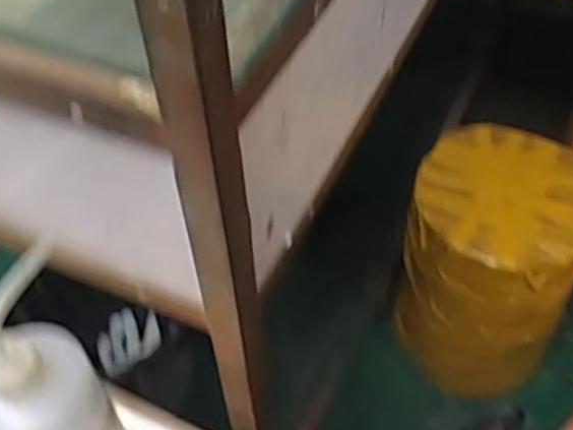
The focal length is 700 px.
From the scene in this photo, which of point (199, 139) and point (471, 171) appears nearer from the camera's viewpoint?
point (199, 139)

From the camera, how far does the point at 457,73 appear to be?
1.413m

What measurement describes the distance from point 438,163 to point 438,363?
0.981 ft

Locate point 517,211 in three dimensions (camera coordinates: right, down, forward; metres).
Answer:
(0.276, -0.004, 0.834)

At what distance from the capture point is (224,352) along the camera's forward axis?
1.592 ft

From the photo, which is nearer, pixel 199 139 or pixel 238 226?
pixel 199 139

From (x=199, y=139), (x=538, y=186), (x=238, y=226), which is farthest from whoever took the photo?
(x=538, y=186)

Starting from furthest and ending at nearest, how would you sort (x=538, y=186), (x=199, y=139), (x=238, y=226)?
(x=538, y=186) → (x=238, y=226) → (x=199, y=139)

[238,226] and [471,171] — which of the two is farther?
[471,171]

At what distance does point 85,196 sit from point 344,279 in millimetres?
661

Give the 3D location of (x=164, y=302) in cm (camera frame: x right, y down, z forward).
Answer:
(-8.4, 5.9, 48.6)

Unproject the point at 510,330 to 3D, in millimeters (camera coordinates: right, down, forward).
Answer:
(286, 147, 900)

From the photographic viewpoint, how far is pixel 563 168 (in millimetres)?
874

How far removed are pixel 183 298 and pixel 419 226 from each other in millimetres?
477

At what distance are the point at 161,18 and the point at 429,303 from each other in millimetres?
731

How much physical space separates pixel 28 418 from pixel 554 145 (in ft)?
2.366

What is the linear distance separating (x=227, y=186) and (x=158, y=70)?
7.6 centimetres

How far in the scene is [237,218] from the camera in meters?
0.379

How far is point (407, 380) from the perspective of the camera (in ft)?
3.583

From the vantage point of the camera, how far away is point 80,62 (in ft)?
1.125

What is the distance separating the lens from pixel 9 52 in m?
0.355

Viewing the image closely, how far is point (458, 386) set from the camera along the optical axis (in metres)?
1.029

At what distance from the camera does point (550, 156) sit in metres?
0.885
